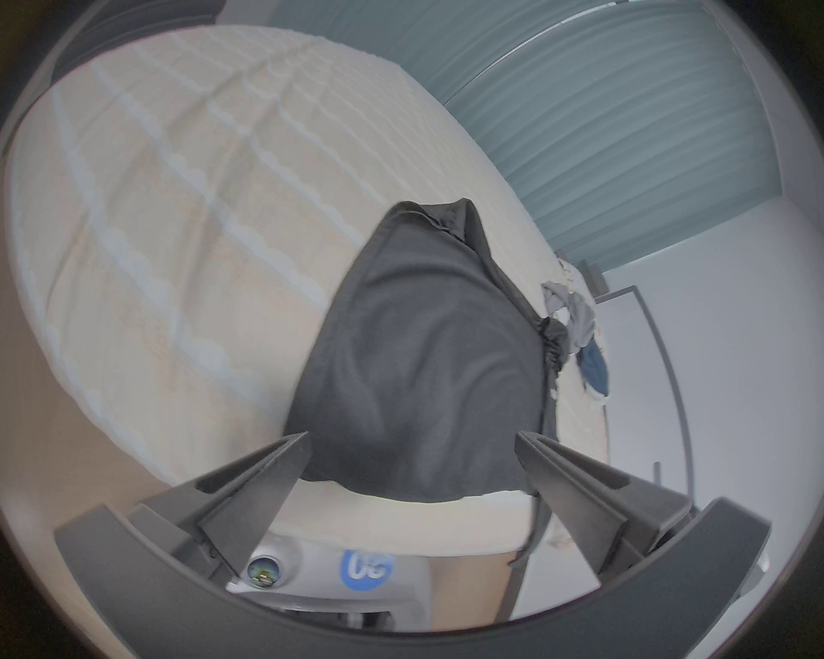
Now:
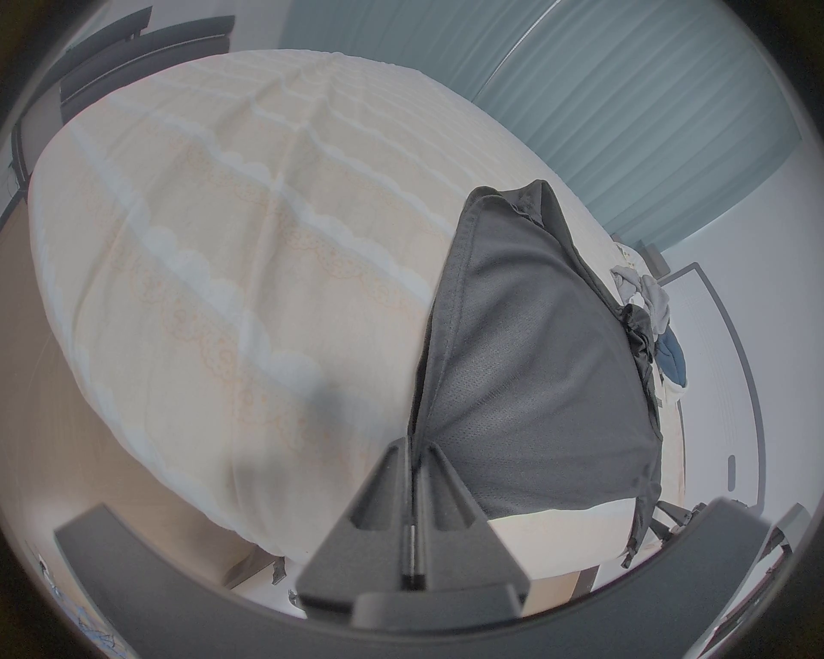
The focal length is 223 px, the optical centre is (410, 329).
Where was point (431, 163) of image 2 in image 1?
[363, 173]
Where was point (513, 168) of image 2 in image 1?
[457, 180]
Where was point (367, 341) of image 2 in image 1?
[264, 335]
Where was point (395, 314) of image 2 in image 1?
[290, 314]
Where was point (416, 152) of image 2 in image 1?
[350, 161]
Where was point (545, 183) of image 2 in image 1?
[470, 202]
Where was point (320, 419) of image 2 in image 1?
[223, 391]
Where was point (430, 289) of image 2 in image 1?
[327, 295]
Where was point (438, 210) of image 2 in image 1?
[353, 222]
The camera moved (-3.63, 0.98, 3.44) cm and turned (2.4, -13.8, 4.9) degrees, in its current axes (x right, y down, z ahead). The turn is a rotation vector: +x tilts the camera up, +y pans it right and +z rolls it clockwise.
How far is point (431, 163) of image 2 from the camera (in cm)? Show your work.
Same point in image 1: (363, 173)
Lens distortion: too large to triangulate
Depth by eye ≈ 20.7 cm
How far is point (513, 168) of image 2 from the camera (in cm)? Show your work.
Same point in image 1: (457, 180)
Lens distortion: too large to triangulate
Depth by eye ≈ 37.8 cm
